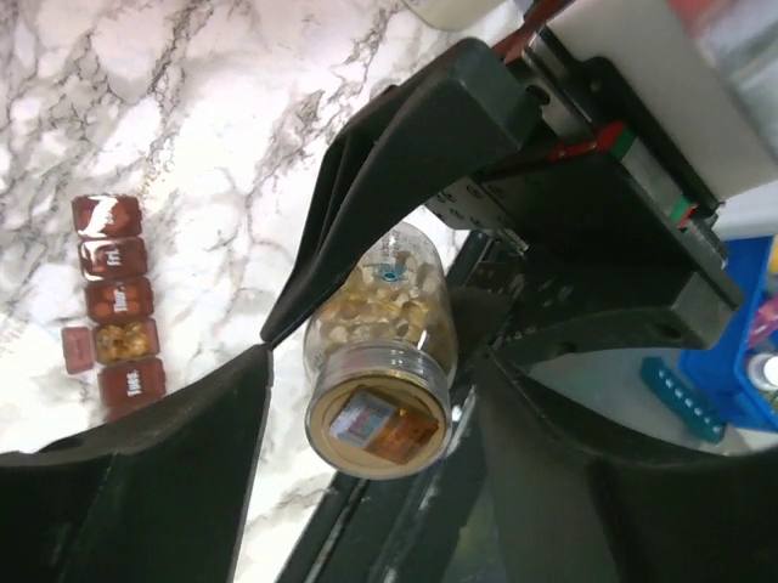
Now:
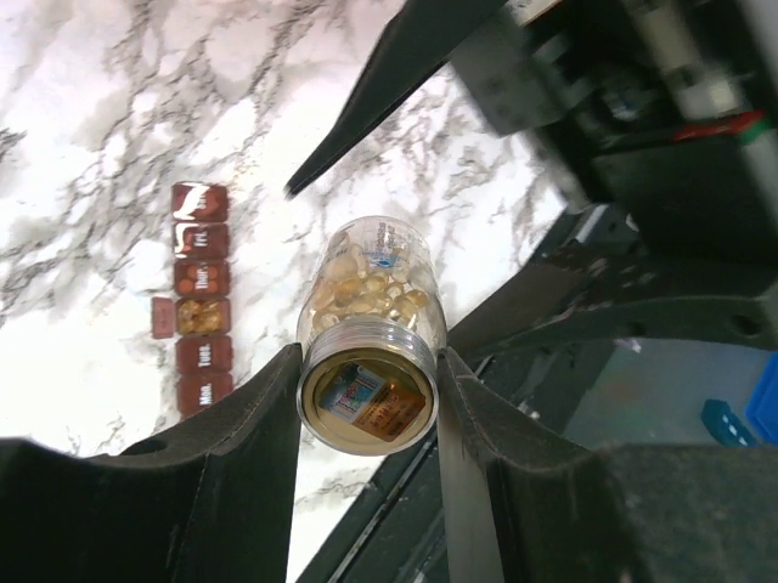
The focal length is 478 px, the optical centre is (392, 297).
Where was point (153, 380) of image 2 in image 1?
[78, 416]
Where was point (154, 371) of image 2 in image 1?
[78, 406]
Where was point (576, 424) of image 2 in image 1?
hidden
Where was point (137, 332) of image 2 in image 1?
[52, 367]
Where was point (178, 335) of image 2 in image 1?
[99, 365]
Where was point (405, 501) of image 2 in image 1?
[368, 500]
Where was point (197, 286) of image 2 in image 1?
[115, 308]
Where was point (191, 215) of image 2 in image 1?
[101, 232]
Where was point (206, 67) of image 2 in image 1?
[95, 65]
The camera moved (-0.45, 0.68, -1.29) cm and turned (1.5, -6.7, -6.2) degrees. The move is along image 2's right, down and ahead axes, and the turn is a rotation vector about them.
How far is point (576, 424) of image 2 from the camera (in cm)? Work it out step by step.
Match in image 1: hidden, so can't triangulate
Depth: about 53.0 cm
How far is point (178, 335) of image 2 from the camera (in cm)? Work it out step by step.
Match in image 1: (99, 365)
Lens distortion: small
Corrected for the turn = (99, 365) rotated by (-1.5, 6.7, 6.2) degrees = (164, 346)
Shift in x = 164 - 178 = -14 px
Pixels from centre = 164 - 392 = -228 px
Depth = (focal length * move right - pixels from centre * move ahead) / shift = (478 * (-0.45) - (-228) * (-1.29)) / (-14) = (-215.1 - 294.12) / (-14) = -509.22 / (-14) = 36.4 cm
